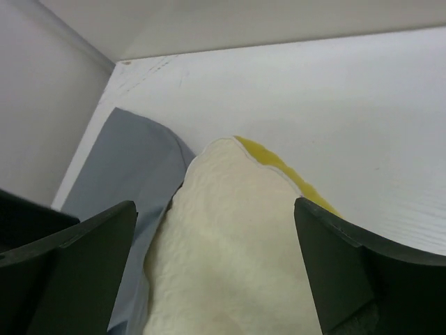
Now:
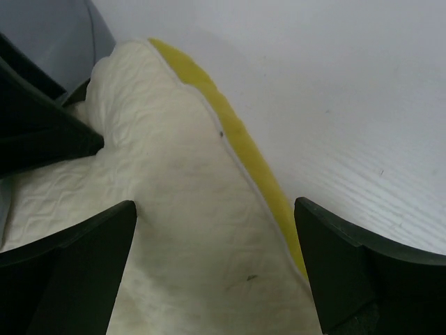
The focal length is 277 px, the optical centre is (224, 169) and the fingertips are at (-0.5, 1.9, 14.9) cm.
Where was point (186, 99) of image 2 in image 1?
[269, 175]
